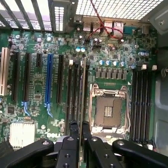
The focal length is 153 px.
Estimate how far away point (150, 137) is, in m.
0.291
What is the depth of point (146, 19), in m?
0.254
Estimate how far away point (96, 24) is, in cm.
27.6
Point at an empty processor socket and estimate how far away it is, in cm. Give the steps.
Location: (108, 110)
Edge pixels: (107, 126), (109, 97)
Size in pixels = sqrt((109 - 107)**2 + (126 - 97)**2) = 29 px
Real size ~ 5.5 cm
Depth = focal length * real size / size in pixels = 153 * 5.5 / 29 = 29.0 cm
